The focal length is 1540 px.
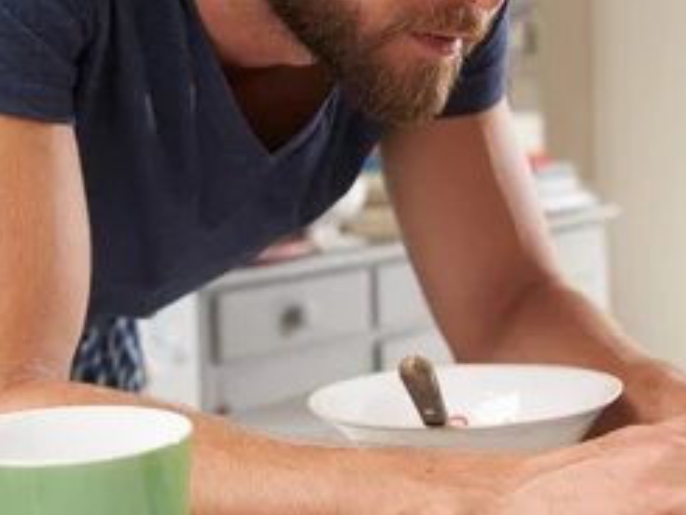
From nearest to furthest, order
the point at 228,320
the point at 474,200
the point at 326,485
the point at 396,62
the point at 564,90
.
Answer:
the point at 326,485
the point at 396,62
the point at 474,200
the point at 228,320
the point at 564,90

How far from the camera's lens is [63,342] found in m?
0.89

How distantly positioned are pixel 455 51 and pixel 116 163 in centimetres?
26

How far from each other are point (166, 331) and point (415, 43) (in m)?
1.65

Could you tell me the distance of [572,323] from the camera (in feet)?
3.99

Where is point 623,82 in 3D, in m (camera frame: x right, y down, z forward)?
(0.85, -0.53, 4.59)

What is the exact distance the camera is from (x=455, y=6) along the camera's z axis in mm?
1051

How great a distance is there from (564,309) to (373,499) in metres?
0.48

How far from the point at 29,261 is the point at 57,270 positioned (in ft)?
0.07

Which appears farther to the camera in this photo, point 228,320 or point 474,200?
point 228,320

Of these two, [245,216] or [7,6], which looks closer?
[7,6]

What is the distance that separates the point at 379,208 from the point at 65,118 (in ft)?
7.14

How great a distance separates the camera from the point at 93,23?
1.03m

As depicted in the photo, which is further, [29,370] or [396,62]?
[396,62]

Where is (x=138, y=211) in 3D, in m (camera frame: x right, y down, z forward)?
(-0.15, -0.04, 1.18)

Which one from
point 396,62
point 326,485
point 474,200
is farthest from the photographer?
point 474,200

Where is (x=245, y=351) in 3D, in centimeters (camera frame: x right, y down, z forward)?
(-17, 17, 277)

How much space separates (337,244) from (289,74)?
5.57 ft

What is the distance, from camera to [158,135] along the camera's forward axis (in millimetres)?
1147

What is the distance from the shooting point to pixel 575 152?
471 centimetres

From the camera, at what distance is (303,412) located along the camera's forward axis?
1335 millimetres

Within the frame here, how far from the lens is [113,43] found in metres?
1.08

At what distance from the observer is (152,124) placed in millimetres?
1131
